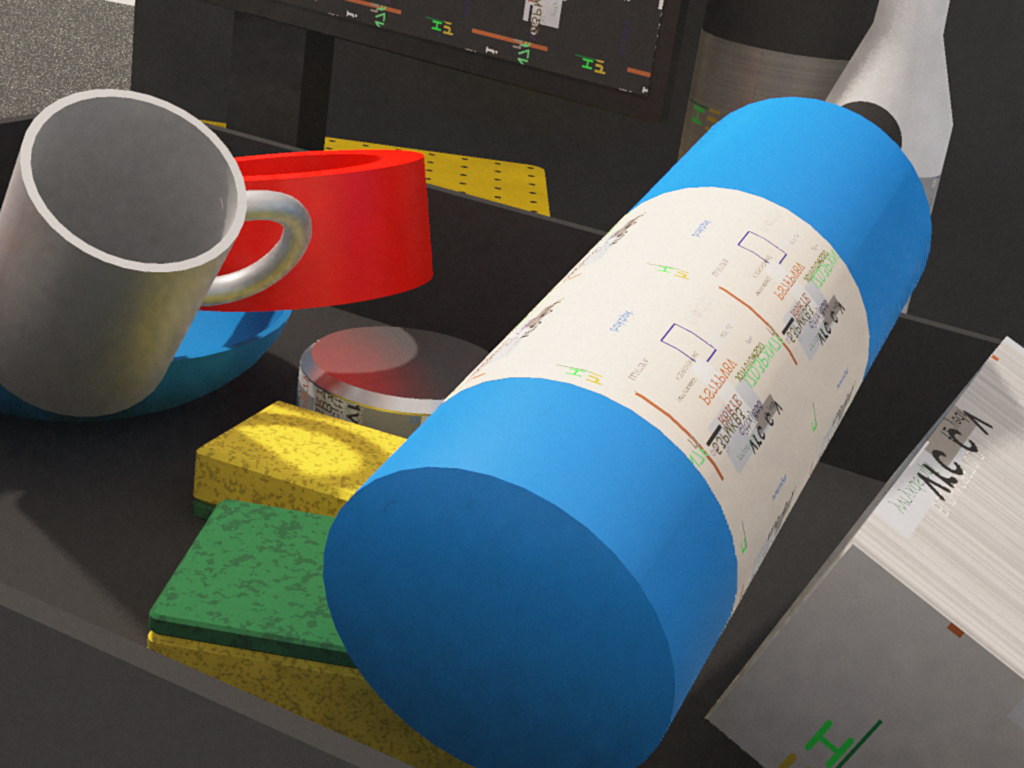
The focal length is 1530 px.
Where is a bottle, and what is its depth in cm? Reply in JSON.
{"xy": [632, 447], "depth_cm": 33.5}
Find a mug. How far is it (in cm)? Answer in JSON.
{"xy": [130, 208], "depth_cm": 53.0}
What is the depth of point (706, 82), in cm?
76.1
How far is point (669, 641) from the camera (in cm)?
31.8
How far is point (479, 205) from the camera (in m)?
0.701
